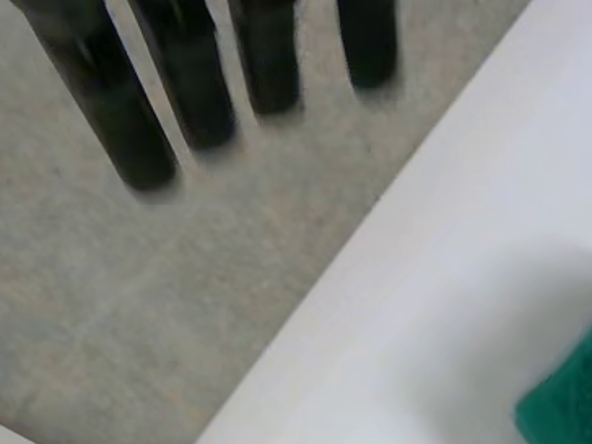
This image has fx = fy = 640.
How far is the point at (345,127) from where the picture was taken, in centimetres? Around 54.7 cm
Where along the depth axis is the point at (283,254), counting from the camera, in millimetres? Around 556 mm
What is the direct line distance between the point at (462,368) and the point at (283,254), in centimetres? Around 31.3 cm
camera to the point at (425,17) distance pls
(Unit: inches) Around 21.3 in
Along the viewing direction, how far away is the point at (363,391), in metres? Around 0.323 m
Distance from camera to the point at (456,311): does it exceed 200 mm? Yes
